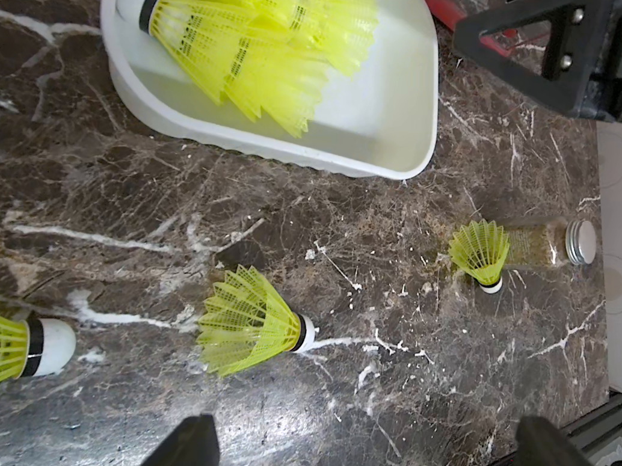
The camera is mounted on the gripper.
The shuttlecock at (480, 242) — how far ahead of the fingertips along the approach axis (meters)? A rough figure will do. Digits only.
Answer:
0.32
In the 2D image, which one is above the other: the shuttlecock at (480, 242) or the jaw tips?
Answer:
the shuttlecock at (480, 242)
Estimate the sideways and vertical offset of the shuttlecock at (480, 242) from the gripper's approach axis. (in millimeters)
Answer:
right: 128 and down: 147
